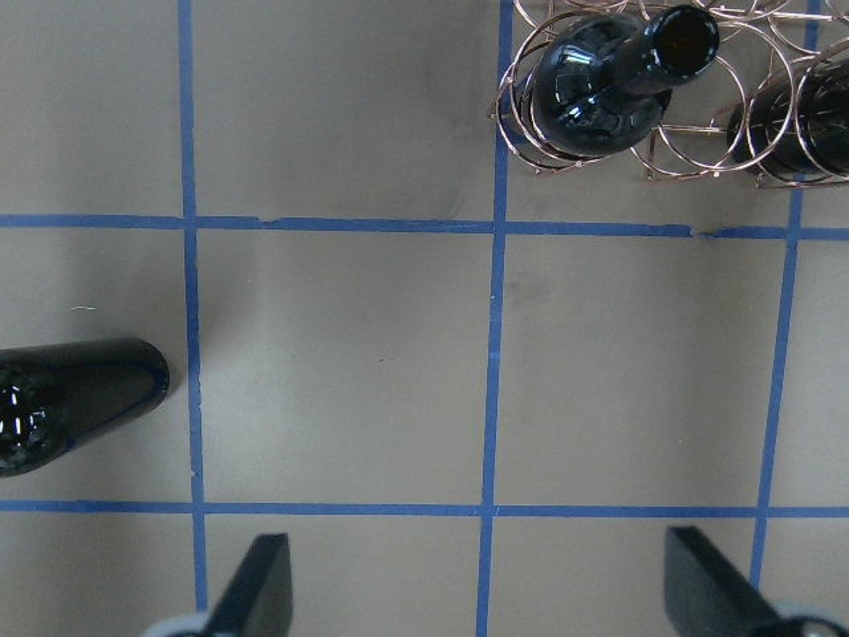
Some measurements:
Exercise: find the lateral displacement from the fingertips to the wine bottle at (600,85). Right: 69 mm
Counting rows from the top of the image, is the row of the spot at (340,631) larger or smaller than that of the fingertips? Larger
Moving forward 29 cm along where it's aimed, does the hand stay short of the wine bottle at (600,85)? No
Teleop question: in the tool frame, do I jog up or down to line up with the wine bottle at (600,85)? Up
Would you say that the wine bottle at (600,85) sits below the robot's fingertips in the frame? No
